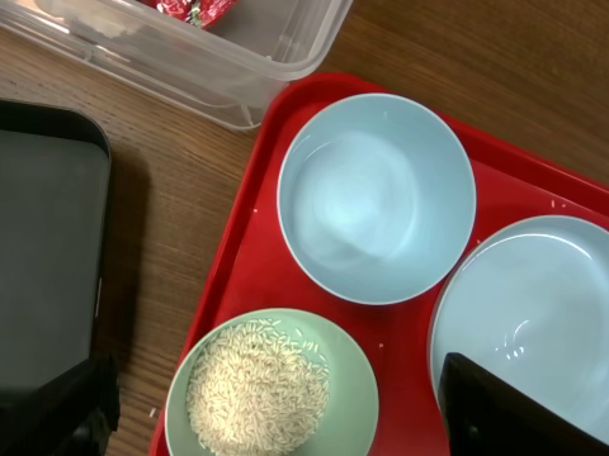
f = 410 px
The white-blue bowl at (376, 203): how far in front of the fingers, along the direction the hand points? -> 19 cm
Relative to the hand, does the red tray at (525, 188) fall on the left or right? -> right
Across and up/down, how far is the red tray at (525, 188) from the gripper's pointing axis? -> right 18 cm, down 3 cm
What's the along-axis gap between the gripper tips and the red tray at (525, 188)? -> 21 cm
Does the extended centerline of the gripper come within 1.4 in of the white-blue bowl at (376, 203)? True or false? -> false
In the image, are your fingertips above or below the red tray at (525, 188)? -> below
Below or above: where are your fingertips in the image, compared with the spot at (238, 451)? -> above
